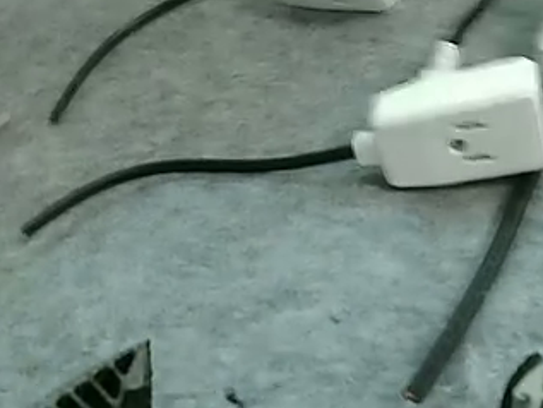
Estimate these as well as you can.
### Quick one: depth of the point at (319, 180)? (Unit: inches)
10.2in

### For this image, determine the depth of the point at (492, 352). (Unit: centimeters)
21.1cm

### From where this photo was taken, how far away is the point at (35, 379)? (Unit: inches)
8.9in

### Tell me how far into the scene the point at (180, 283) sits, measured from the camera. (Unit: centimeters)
24.1cm

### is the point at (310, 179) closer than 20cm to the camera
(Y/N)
N

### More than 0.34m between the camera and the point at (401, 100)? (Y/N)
N

